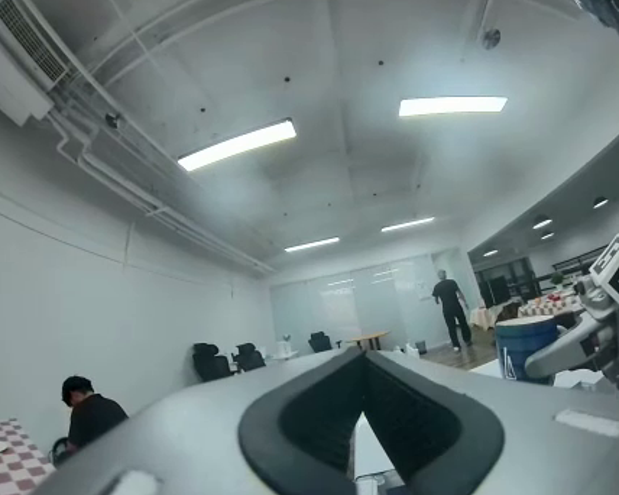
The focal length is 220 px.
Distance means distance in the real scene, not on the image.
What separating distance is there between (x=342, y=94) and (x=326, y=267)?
170.85 inches

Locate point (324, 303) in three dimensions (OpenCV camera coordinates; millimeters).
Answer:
(374, 1484, 5735)

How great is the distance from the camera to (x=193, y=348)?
336.5cm

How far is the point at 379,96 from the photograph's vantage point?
2.502 meters

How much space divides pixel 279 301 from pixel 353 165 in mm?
4085

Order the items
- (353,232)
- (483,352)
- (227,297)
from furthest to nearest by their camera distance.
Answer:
1. (353,232)
2. (227,297)
3. (483,352)

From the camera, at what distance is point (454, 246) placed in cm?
517.8

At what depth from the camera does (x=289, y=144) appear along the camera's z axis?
329.7cm

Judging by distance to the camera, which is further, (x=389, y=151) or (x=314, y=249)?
(x=314, y=249)

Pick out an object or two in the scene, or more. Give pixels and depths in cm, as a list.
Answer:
- cup (527, 348): 13.6 cm

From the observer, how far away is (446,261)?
5.214 m

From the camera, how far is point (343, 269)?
5.854 metres

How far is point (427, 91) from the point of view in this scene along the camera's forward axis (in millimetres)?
2358

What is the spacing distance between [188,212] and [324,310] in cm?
389.0

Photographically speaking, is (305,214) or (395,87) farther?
(305,214)

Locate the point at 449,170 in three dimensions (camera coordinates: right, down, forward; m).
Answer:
(3.058, -1.782, 4.072)

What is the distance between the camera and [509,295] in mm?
3026

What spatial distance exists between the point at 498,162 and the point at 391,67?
11.177ft
